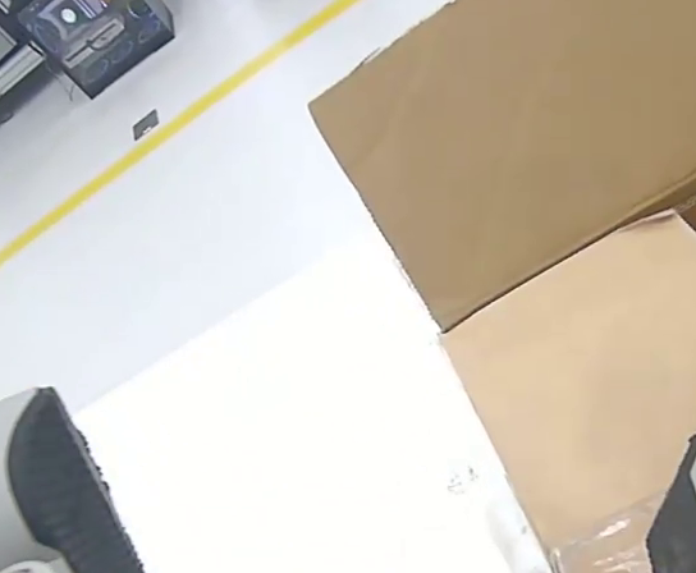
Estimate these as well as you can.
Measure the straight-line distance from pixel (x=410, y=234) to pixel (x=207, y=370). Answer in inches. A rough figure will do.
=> 14
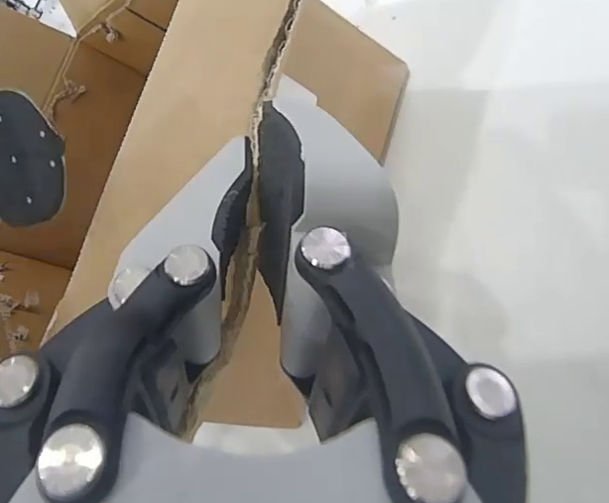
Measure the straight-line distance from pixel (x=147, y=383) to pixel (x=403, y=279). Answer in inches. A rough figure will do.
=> 8
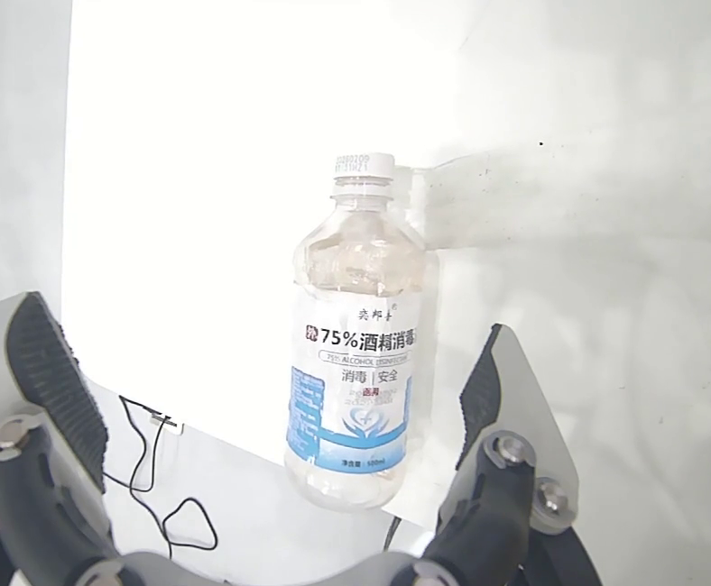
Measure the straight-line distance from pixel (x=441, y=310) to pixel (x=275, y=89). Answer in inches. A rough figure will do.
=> 6
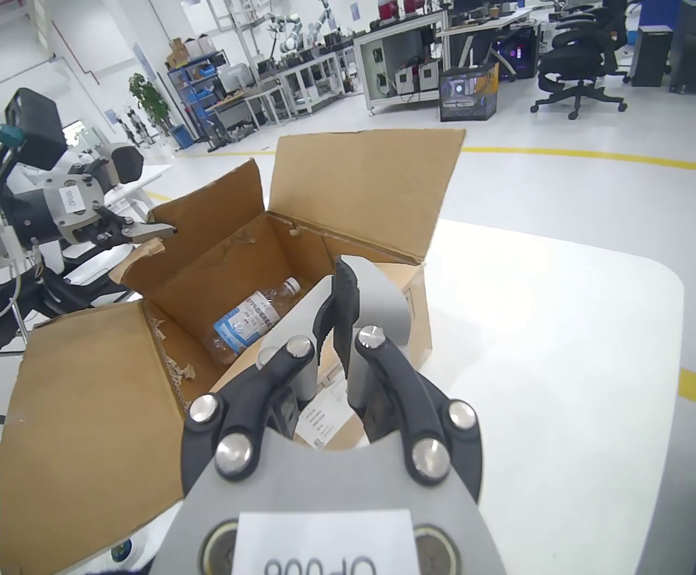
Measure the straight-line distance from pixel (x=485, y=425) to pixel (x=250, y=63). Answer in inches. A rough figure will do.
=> 265
